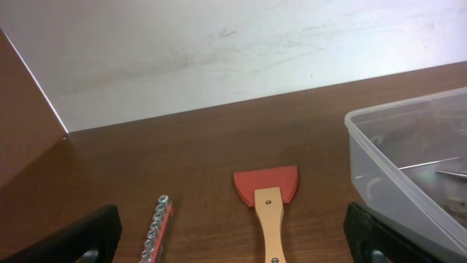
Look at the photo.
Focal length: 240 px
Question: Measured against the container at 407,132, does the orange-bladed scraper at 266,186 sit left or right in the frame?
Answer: Left

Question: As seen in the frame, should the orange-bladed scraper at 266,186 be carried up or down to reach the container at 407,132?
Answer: Up

